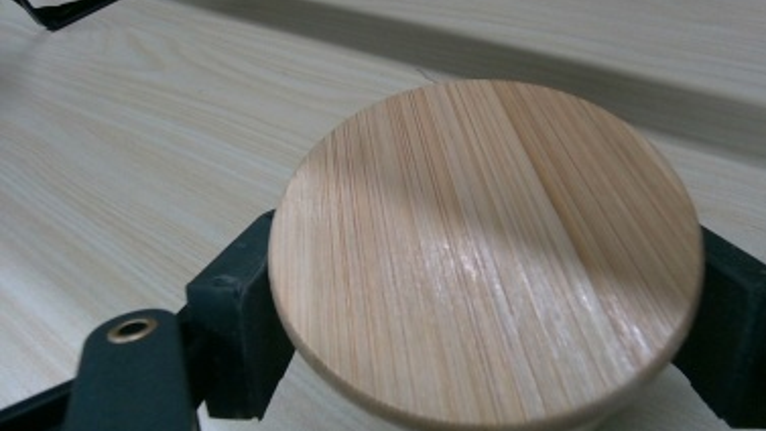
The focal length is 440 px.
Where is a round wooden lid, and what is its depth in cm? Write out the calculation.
Location: (486, 249)
Endpoints: (271, 260), (701, 260)
Apparent size = 701 - 271 = 430 px
Actual size ~ 5.6 cm
Distance = focal length * actual size / apparent size = 440 * 5.6 / 430 = 5.7 cm
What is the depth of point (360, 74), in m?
0.247
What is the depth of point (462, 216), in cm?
6.2
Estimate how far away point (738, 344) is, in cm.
6.5
